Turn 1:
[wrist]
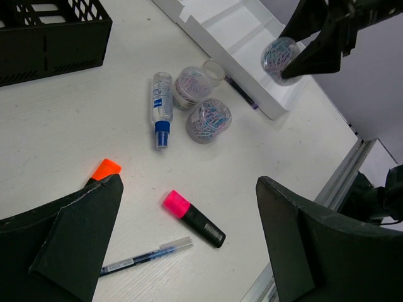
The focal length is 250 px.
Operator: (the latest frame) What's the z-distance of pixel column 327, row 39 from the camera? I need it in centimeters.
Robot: 30.8 centimeters
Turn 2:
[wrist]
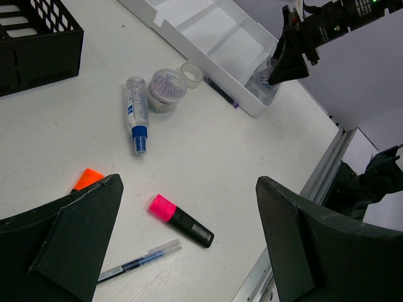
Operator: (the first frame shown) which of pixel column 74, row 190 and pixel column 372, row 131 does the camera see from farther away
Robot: pixel column 372, row 131
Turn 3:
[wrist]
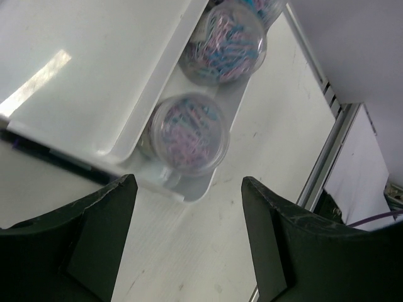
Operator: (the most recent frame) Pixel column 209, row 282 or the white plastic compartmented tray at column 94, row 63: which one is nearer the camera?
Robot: the white plastic compartmented tray at column 94, row 63
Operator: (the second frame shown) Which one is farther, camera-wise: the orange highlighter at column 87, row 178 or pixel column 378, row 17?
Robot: pixel column 378, row 17
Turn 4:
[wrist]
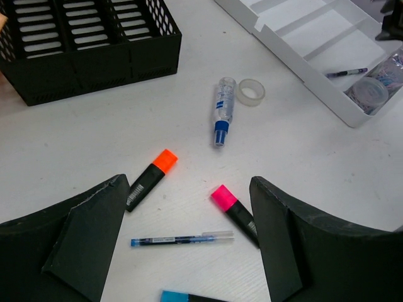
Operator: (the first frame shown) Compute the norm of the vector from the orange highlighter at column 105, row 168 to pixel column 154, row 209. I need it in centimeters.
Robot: 8.5 centimeters
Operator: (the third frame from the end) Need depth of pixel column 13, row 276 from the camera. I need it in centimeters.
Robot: 6.6 centimeters
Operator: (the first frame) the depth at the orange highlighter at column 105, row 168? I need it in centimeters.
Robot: 31.3 centimeters
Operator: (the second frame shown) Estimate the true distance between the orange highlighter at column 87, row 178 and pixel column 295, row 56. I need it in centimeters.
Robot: 40.0 centimeters
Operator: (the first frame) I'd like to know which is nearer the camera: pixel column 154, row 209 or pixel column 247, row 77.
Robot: pixel column 154, row 209
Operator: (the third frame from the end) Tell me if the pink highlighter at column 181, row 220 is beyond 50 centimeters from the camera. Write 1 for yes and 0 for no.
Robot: 0
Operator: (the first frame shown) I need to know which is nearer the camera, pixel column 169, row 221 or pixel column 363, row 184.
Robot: pixel column 169, row 221
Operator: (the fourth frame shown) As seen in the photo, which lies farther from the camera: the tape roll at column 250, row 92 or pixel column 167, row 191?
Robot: the tape roll at column 250, row 92
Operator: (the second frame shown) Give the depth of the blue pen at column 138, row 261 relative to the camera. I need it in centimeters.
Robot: 30.5 centimeters
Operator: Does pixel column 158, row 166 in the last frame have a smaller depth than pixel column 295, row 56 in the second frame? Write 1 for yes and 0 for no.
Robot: 1
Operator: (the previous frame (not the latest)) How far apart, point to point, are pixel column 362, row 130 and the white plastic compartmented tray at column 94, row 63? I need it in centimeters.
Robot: 47.4 centimeters
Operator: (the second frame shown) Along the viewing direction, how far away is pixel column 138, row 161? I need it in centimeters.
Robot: 37.1 centimeters
